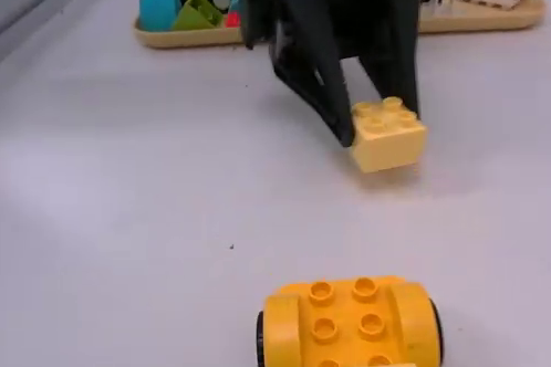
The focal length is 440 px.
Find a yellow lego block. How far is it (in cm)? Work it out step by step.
Location: (390, 135)
Opposite edges: (354, 139), (424, 126)
Size in pixels = √((424 - 354)² + (139 - 126)²) = 71 px
Real size ≈ 3.4 cm
Depth = focal length · real size / size in pixels = 440 · 3.4 / 71 = 21.1 cm
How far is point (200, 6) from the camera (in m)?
0.377
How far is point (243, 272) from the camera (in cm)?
19.5
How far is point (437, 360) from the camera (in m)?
0.137
